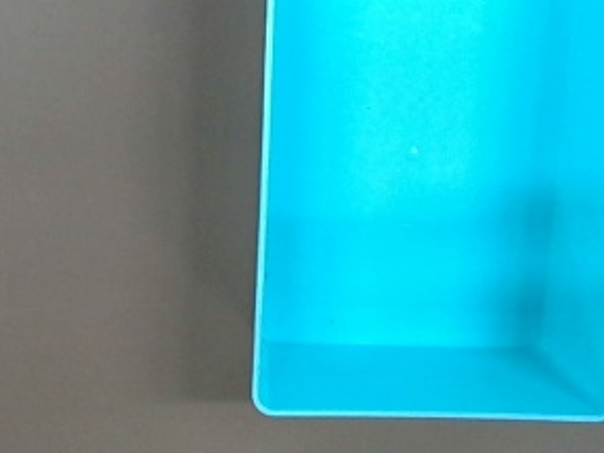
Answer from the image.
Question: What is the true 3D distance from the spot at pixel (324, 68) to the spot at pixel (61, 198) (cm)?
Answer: Approximately 21.5 centimeters.

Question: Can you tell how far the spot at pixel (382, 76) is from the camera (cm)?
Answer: Approximately 59.9 centimeters.

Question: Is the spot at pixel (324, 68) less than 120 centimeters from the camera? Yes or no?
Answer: Yes.

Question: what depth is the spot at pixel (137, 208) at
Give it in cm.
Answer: Approximately 59.6 centimeters.

